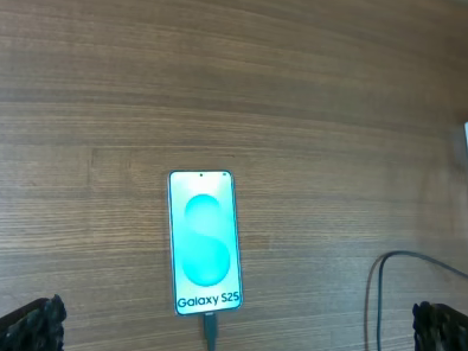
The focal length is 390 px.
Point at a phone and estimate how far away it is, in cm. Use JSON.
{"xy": [202, 189], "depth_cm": 40.5}
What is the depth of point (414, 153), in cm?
53.7
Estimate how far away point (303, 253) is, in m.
0.444
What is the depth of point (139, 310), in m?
0.367
